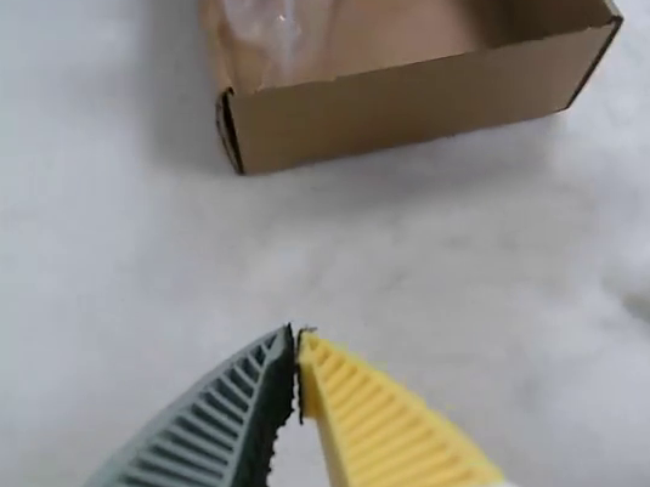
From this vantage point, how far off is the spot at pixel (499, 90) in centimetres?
22.8 cm
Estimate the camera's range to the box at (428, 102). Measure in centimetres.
22.3 cm
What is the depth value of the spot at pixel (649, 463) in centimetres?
19.2 cm
